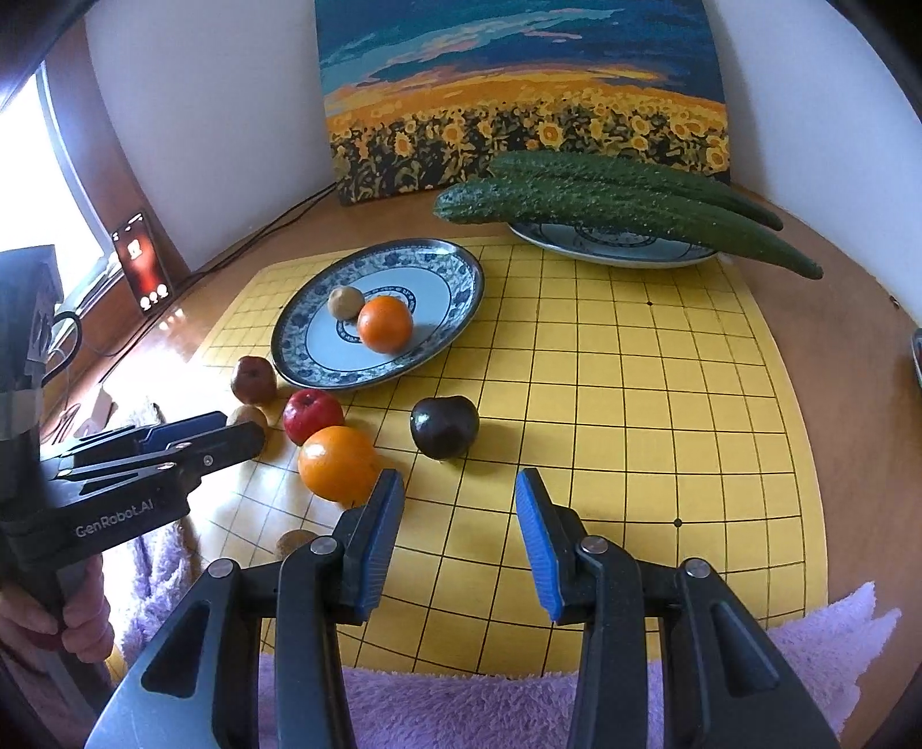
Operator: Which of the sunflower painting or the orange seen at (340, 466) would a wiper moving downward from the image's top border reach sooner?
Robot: The sunflower painting
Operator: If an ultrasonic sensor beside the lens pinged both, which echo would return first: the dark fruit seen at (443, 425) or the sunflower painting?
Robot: The dark fruit
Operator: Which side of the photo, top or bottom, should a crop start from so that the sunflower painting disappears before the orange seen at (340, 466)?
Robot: Top
